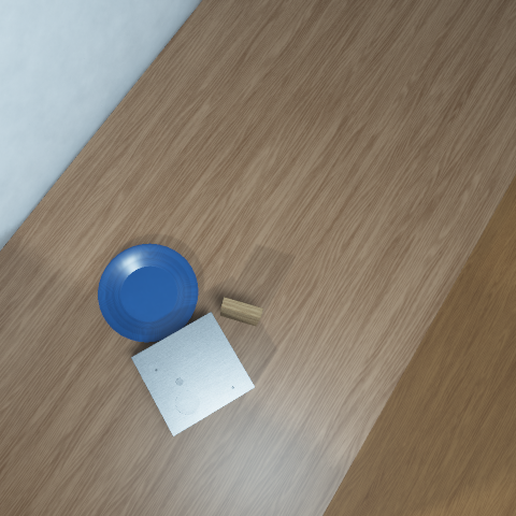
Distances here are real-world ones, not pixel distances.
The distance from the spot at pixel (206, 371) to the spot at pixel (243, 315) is 126 mm.
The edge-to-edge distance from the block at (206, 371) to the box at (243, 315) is 18 mm.
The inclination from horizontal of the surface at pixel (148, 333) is 25°.
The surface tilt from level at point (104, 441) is 0°.
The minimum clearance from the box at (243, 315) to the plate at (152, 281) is 52 mm.
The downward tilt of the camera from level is 74°.
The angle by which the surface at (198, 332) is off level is 0°.
